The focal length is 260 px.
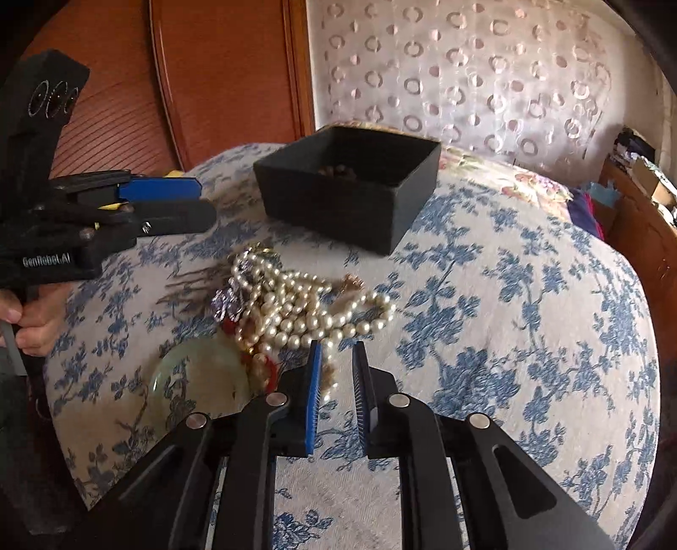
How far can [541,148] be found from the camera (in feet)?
4.205

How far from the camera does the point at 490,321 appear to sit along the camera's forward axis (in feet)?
0.483

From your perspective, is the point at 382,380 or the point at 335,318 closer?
the point at 382,380

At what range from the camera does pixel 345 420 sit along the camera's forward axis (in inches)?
4.63

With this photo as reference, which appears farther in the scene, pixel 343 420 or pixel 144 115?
pixel 144 115

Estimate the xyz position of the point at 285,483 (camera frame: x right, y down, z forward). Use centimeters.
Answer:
(-2.5, 9.5, 9.6)

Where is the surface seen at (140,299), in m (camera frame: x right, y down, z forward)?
(-0.172, 0.013, 0.181)

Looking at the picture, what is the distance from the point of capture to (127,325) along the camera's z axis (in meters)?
0.163

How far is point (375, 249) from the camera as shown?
0.191 metres

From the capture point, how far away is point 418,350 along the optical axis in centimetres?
14.0

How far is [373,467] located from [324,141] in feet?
0.967

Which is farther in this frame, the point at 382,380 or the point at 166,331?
the point at 166,331

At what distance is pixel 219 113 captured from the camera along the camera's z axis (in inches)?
31.67

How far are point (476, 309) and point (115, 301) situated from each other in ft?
0.999

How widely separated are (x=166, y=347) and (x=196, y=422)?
11.7 centimetres

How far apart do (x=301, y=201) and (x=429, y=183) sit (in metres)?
0.120

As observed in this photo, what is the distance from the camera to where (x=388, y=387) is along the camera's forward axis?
0.087 m
